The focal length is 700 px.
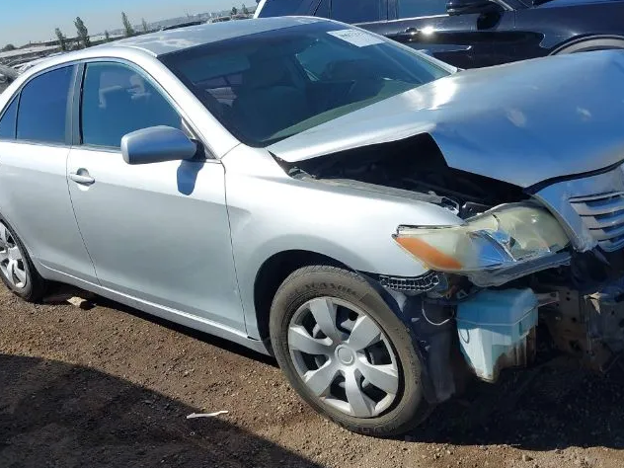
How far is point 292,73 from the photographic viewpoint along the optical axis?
374cm

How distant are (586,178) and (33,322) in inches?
149

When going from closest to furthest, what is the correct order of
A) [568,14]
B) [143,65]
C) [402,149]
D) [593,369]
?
[593,369]
[402,149]
[143,65]
[568,14]

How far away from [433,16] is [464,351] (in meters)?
4.39

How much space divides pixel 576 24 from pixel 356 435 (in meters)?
3.84

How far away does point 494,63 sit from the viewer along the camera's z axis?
18.9 feet

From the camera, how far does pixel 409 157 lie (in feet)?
9.88

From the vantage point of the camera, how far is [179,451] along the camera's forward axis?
3.13 m

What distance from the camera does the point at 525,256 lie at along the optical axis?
2400mm

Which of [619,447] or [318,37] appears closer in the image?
[619,447]

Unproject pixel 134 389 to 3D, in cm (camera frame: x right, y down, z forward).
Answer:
(-93, 82, 374)

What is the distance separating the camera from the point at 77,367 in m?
4.11

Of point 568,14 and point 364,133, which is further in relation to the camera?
point 568,14

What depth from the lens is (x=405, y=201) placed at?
253 centimetres

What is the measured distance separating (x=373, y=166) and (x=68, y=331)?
2.60m

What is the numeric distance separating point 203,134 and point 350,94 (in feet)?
2.83

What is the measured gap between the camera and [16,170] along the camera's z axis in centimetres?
445

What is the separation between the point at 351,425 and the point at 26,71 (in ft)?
10.9

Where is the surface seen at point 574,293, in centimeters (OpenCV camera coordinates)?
(92, 21, 244)

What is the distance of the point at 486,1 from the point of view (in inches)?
224

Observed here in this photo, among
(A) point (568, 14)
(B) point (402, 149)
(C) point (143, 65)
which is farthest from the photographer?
(A) point (568, 14)

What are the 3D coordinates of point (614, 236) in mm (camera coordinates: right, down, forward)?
(1149, 9, 2633)

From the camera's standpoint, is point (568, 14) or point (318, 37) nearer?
point (318, 37)
